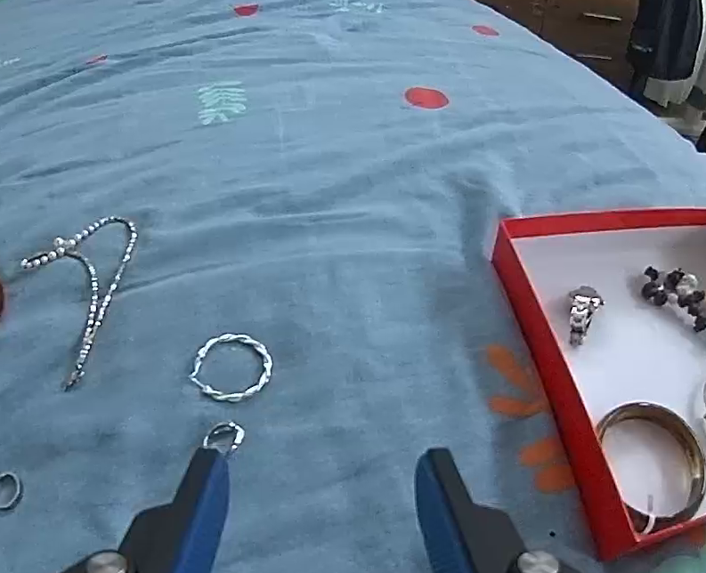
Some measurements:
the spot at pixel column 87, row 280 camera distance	31.8 cm
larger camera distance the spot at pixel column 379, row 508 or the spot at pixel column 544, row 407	the spot at pixel column 544, row 407
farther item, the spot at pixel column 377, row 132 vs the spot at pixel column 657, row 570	the spot at pixel column 377, row 132
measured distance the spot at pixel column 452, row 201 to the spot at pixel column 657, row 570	28.3 cm
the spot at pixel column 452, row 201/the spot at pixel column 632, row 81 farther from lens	the spot at pixel column 632, row 81
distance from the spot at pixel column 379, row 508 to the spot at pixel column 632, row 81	201.8 cm
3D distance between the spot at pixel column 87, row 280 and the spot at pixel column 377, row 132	27.2 cm
